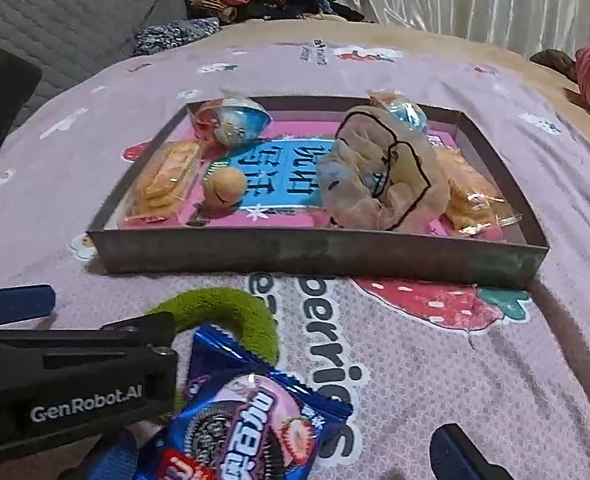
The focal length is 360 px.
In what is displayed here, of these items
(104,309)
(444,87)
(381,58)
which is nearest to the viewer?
(104,309)

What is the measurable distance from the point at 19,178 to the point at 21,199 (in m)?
0.067

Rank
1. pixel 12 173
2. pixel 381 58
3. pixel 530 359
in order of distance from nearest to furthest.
pixel 530 359 → pixel 12 173 → pixel 381 58

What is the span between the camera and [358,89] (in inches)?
17.83

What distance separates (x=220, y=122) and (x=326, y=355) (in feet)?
0.767

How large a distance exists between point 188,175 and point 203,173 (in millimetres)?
39

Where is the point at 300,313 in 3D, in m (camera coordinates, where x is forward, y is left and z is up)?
(0.193, -0.003, -0.040)

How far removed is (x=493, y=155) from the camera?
28.6 cm

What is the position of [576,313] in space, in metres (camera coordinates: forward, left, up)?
(0.170, -0.173, -0.033)

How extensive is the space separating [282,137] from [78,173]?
0.721 ft

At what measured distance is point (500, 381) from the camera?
5.71 inches

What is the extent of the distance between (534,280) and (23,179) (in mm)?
515

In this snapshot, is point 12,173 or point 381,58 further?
point 381,58

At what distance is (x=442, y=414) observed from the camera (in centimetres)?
13.5

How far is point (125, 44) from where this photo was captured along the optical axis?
96.8cm

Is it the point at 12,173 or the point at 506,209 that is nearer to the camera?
the point at 506,209

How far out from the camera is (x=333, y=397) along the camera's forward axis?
148 millimetres

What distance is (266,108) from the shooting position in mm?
383

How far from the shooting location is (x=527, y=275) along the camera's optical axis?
200 millimetres

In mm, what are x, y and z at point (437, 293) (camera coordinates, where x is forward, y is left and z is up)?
(201, -84, -29)

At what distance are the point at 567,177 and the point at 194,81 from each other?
530 millimetres

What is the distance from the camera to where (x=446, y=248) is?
197 millimetres

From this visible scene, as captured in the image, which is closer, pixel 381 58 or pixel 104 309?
pixel 104 309
